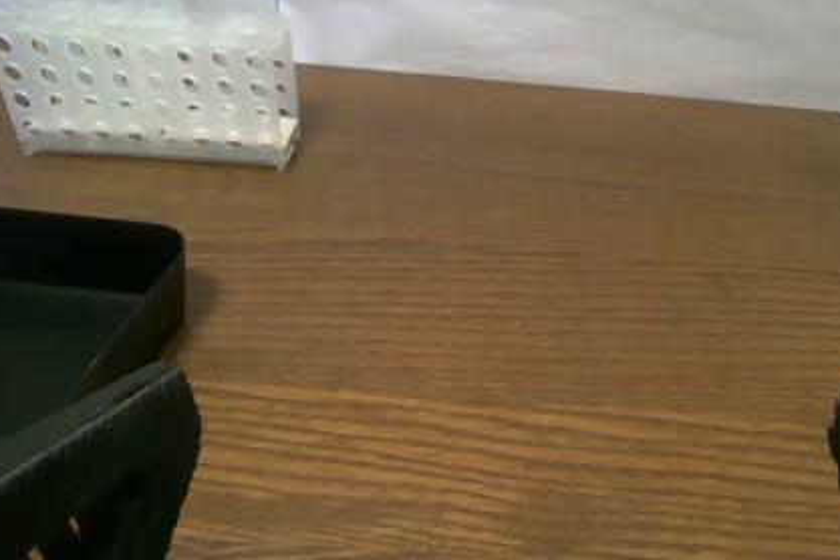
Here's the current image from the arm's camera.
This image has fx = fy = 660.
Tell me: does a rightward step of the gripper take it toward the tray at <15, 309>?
no
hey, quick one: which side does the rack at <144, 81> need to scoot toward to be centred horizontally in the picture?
right
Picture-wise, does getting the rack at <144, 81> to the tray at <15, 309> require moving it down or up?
down
